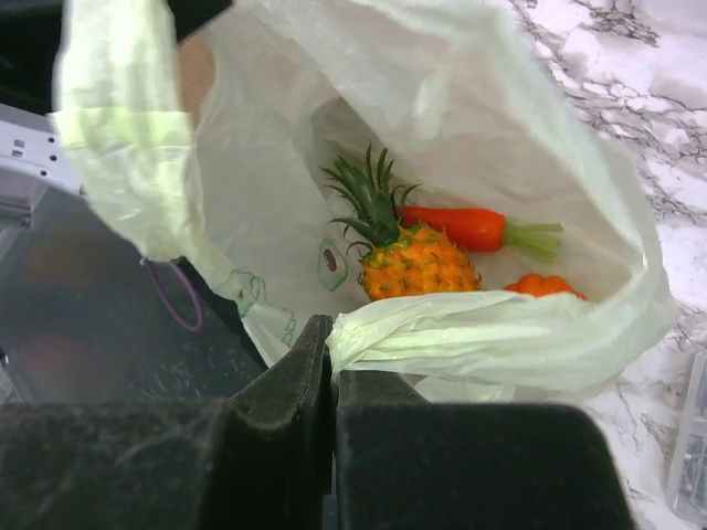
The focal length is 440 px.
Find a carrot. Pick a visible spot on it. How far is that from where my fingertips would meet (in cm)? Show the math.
Where the fingertips would meet: at (338, 324), depth ~ 14.9 cm
Carrot: at (477, 229), depth ~ 41.8 cm
Forward = object depth - fingertip depth = 41.8 - 14.9 = 26.9 cm
Right of the fingertips ~ 12.3 cm
Down from the fingertips ~ -5.6 cm
Straight-line distance = sqrt(forward**2 + right**2 + down**2) = sqrt(26.9**2 + 12.3**2 + (-5.6)**2) = 30.1 cm
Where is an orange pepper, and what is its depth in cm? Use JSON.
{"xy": [536, 286], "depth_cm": 38.0}
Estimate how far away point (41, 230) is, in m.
0.721
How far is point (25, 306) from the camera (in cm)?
71.7
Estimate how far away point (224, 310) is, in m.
0.563
